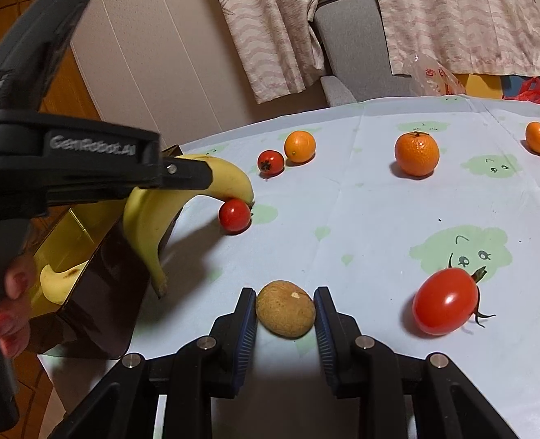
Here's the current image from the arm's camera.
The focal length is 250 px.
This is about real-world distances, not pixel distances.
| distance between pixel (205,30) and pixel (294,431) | 1455 mm. |
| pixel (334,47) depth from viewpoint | 782 mm. |
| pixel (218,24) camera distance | 970 mm. |
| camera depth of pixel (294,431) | 74 mm. |
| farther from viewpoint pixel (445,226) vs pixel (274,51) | Pixel (274,51). |
